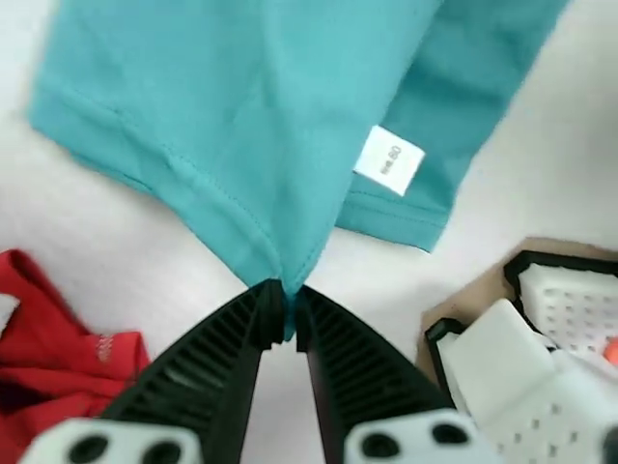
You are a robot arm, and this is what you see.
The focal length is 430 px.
The picture puts the red shirt at column 49, row 337 at a depth of 20.0 centimetres.
In this image, the depth of the spot at pixel column 106, row 263 is roughly 20.2 centimetres.
The range from the camera to the spot at pixel column 421, row 192 is 19.6 centimetres.
Taking depth into account, the red shirt at column 49, row 337 and the spot at pixel column 421, row 192 are 18.1 centimetres apart.
The distance separating the spot at pixel column 198, row 305 and the spot at pixel column 146, row 203 is roughly 5.8 centimetres.
